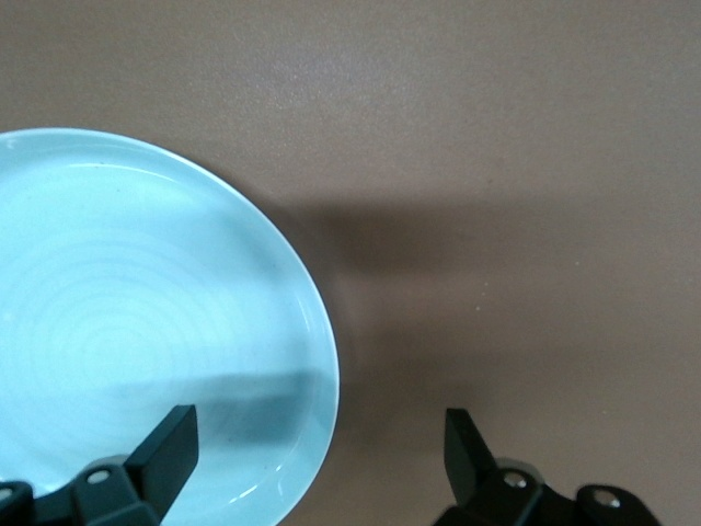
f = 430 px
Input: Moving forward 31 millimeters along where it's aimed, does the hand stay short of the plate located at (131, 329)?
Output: no
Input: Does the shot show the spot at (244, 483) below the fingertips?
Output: Yes.
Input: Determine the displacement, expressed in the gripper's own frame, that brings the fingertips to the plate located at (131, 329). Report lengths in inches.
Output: It's 3.2 inches left, 1.3 inches up and 0.5 inches forward.
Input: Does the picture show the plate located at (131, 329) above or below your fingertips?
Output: The plate located at (131, 329) appears above the fingertips in the picture.
